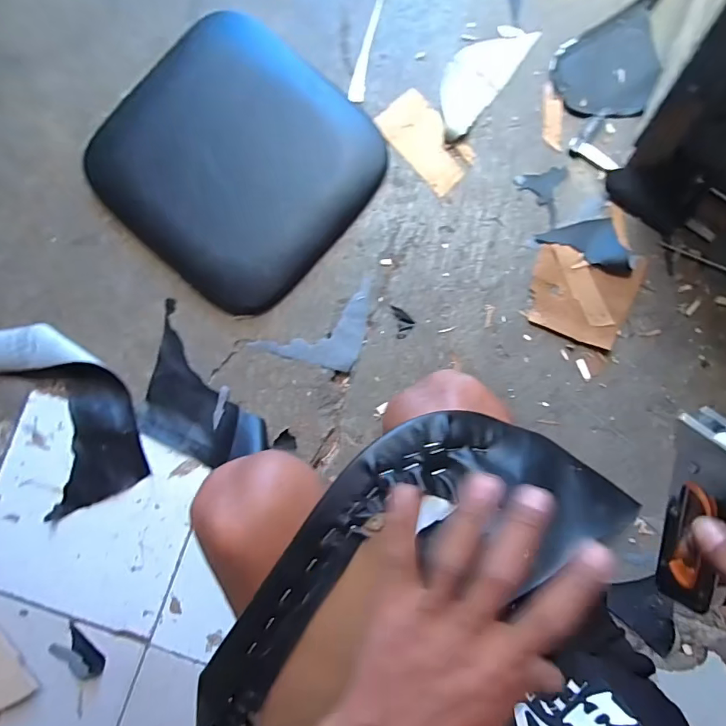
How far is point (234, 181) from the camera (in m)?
0.674
